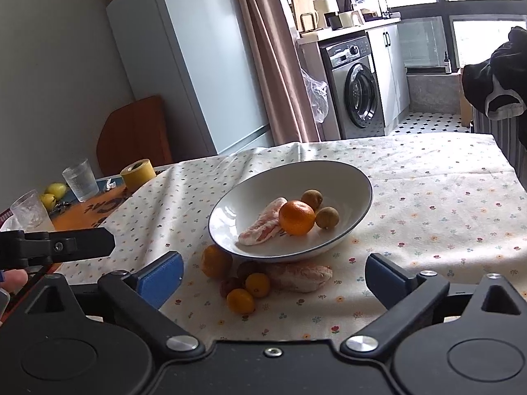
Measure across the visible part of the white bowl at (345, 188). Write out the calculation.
Physical span ≈ 19.8 cm
Edge pixels: (209, 233), (372, 192)
Apparent span = √((372 - 209)² + (233 - 192)²) = 168 px
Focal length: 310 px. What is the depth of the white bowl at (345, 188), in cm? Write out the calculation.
Distance = focal length × physical span / apparent span = 310 × 19.8 / 168 = 36.5 cm
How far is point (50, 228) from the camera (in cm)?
53.1
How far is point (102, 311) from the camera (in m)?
0.076
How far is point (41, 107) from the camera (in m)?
1.084
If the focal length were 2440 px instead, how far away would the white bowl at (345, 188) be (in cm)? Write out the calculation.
Distance = focal length × physical span / apparent span = 2440 × 19.8 / 168 = 287.6 cm
